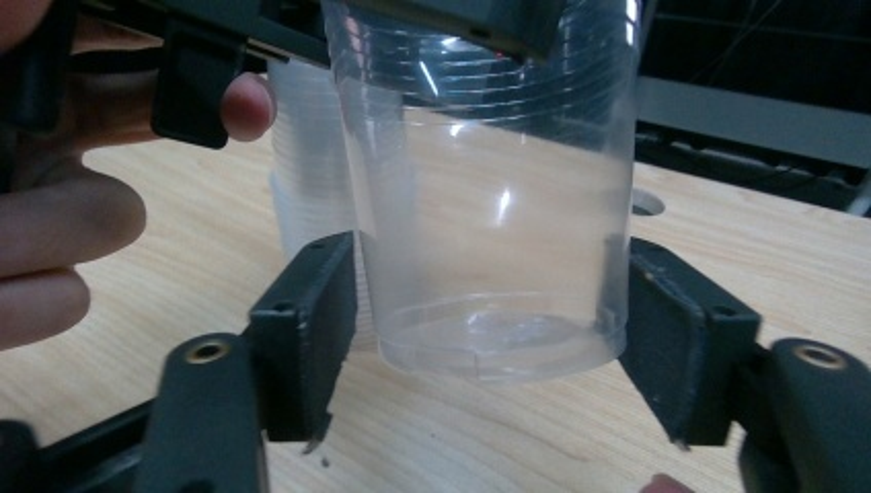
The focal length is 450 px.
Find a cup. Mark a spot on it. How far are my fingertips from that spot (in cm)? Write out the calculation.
Where the fingertips would meet: at (470, 272), depth ≈ 11.2 cm
Cup: at (487, 138), depth ≈ 7.6 cm
Forward = object depth − fingertip depth = 7.6 − 11.2 = -3.6 cm
Right of the fingertips ≈ 0.0 cm
Down from the fingertips ≈ -2.5 cm
Straight-line distance = √(forward² + right² + down²) = √((-3.6)² + 0.0² + (-2.5)²) = 4.4 cm
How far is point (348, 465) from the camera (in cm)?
19.4
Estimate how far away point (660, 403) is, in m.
0.08
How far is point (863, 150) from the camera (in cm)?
130.2
